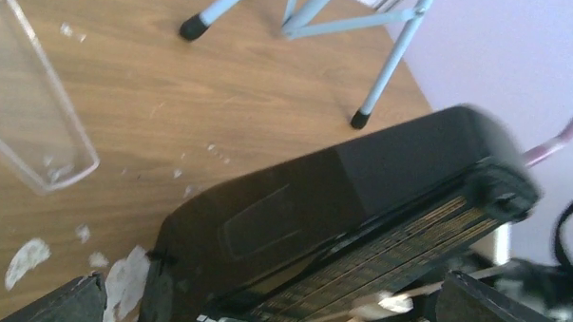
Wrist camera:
If you were aiming the camera, would you swing it left or right to put the cover at [22, 113] dead centre? Answer: left
Say the cover at [22, 113] is blown leftward. Does it drift toward the middle or the edge of the image? Answer: the edge
